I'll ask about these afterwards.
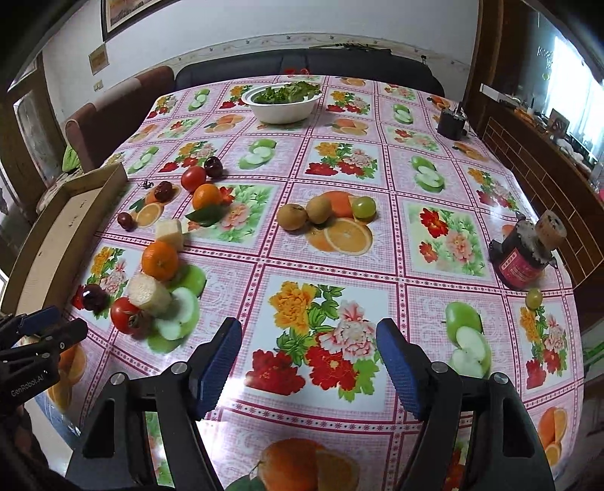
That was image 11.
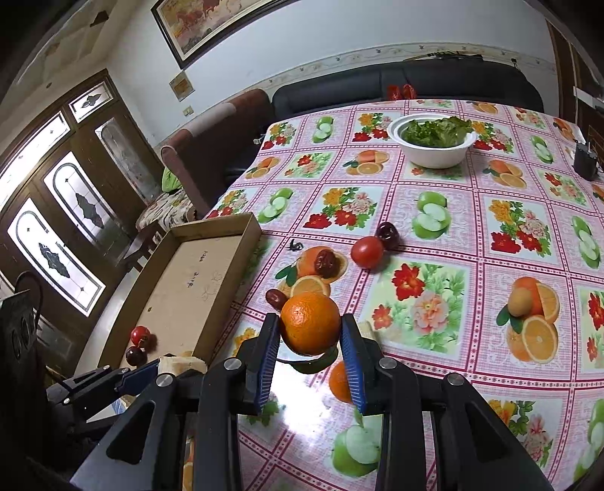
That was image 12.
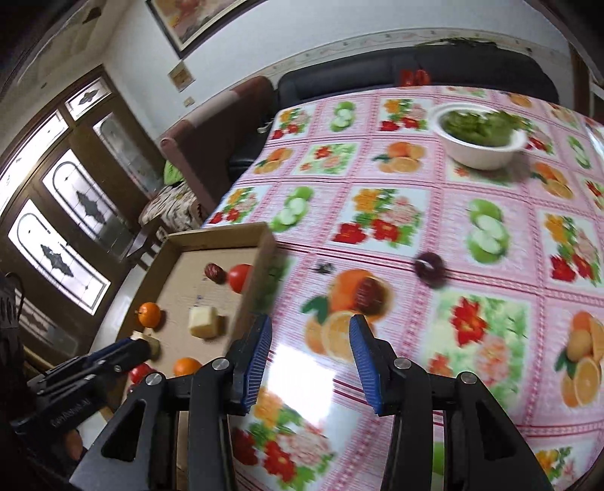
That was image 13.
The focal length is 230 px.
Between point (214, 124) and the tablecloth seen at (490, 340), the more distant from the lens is point (214, 124).
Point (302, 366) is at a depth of 18.2 cm.
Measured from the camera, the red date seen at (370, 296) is 18.3 cm away.
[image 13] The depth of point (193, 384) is 6.3 cm.
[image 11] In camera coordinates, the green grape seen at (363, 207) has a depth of 22.2 cm.
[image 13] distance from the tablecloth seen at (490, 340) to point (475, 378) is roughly 11.0 cm
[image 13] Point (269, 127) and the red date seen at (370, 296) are 152.2 cm apart.
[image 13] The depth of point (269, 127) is 135.9 cm.
